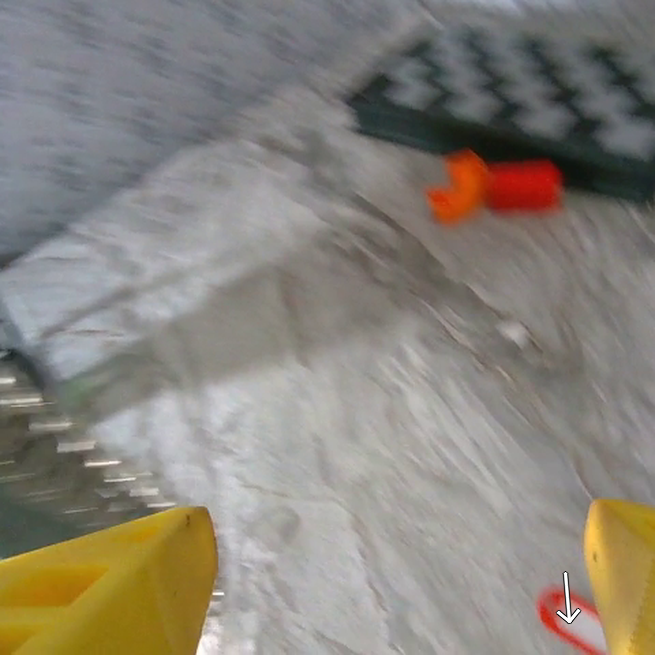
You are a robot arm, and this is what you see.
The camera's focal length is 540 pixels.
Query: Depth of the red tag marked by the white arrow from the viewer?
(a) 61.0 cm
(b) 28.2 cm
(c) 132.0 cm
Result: (b)
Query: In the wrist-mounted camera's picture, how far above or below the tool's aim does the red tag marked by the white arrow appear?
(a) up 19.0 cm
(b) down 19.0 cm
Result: (b)
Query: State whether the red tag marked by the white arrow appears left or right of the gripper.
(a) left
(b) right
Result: (b)
